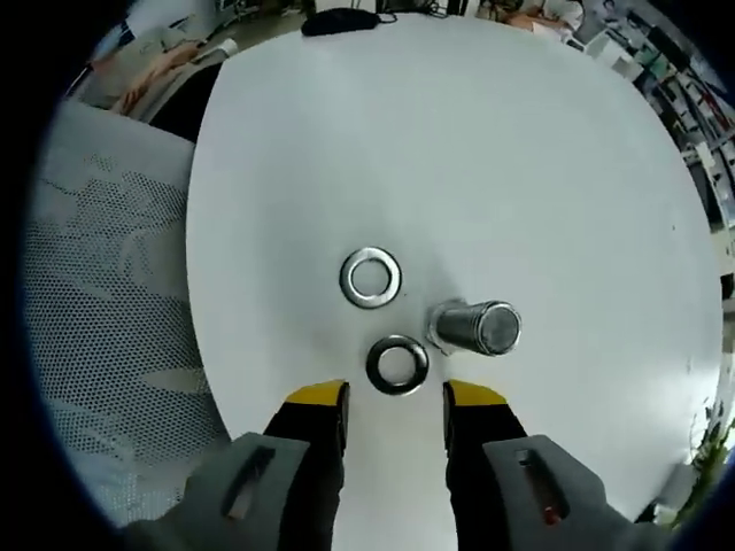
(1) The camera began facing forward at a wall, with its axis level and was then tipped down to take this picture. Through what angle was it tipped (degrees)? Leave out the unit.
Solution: 80
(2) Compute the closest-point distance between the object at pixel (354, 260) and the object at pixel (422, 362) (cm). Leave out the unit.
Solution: 1.7
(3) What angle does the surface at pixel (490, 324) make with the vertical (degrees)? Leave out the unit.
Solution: 79
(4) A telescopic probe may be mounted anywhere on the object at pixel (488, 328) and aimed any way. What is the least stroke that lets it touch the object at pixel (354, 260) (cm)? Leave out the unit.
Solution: 2.3
